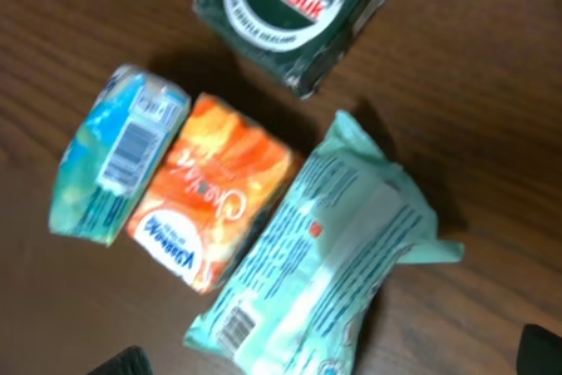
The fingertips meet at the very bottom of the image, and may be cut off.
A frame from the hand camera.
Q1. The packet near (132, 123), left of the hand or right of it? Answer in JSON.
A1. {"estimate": "left"}

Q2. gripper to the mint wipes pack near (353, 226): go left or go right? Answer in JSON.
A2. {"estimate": "right"}

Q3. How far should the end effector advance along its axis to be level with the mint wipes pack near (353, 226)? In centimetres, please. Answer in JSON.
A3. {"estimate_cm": 7.0}

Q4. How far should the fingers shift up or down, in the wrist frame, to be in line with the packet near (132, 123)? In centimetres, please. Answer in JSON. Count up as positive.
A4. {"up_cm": 3.9}

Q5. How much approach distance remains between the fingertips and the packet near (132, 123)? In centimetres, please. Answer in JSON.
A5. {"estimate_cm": 9.6}

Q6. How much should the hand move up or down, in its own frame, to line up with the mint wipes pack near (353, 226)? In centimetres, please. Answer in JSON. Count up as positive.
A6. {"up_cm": 0.5}

